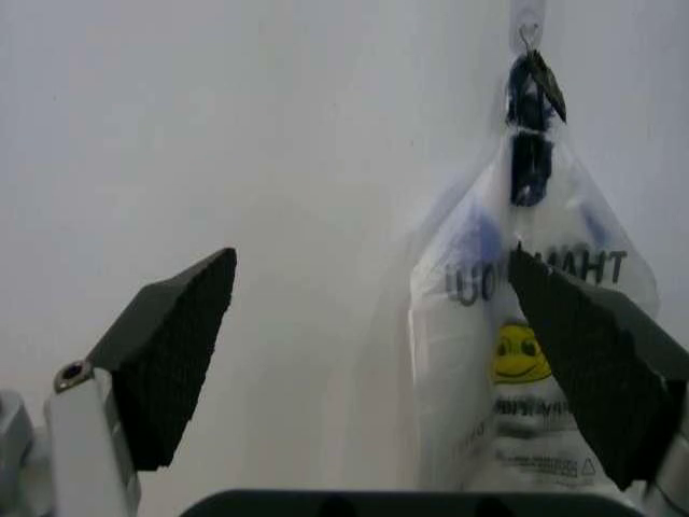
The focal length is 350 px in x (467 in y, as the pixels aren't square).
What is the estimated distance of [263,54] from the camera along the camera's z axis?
343 mm

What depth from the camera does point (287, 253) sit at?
0.38 m

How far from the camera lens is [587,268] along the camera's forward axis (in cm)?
41.0

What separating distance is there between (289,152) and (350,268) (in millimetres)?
117

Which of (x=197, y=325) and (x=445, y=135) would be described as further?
(x=445, y=135)

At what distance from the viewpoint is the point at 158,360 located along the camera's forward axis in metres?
0.08

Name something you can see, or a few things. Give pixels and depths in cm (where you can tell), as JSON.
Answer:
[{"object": "whitish bag", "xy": [534, 357]}, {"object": "hook", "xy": [528, 38], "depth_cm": 38.1}, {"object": "white wall", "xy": [237, 163], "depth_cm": 35.7}]

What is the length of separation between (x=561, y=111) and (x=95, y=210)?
49.0cm

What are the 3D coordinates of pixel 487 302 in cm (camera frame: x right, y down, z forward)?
(15.6, 3.4, 37.6)

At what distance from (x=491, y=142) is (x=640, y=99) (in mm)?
194

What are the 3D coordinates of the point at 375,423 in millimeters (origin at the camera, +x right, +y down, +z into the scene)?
(41, 155, 442)

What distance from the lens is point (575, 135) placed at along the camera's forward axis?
1.357 ft

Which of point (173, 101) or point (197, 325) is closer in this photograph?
point (197, 325)

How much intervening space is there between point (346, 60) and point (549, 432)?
0.42 metres

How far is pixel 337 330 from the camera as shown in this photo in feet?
1.34

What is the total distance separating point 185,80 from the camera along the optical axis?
335 millimetres

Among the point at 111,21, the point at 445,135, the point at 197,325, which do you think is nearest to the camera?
the point at 197,325

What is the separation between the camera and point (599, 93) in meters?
0.41
